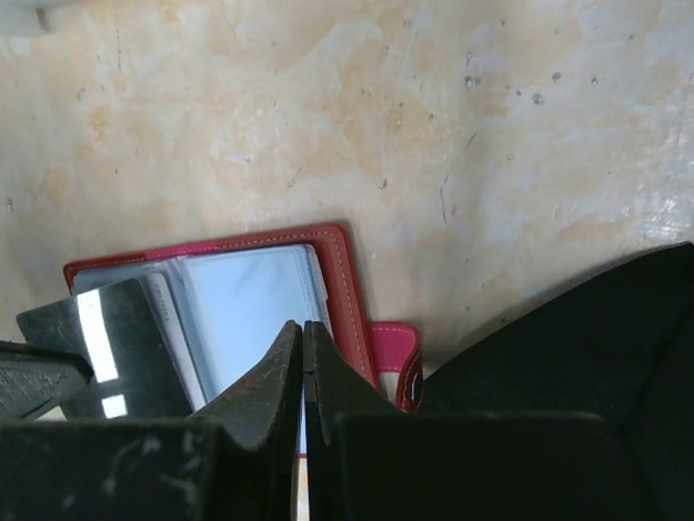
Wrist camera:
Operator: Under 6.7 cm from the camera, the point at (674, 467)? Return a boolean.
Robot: False
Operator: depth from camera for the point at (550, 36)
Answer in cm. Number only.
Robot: 14.1
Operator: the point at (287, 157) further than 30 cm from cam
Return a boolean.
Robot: False
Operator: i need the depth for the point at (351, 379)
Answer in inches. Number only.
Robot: 3.8
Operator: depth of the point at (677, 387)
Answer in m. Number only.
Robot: 0.138
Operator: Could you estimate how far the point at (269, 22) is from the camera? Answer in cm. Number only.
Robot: 16.8
